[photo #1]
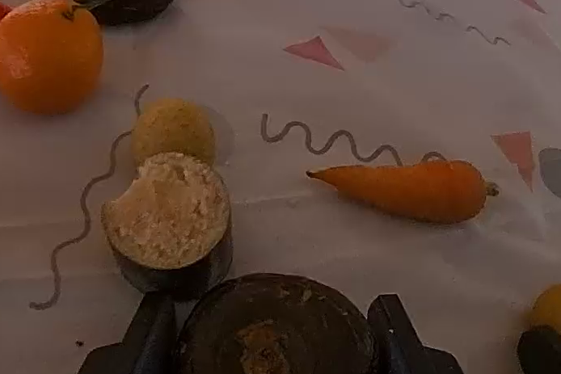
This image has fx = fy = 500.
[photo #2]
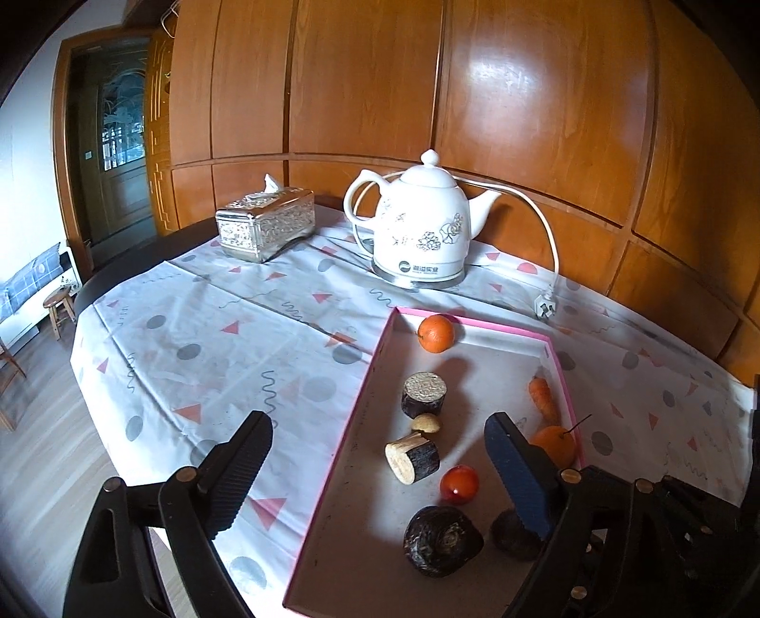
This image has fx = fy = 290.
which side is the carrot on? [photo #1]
Right
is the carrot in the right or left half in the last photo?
Right
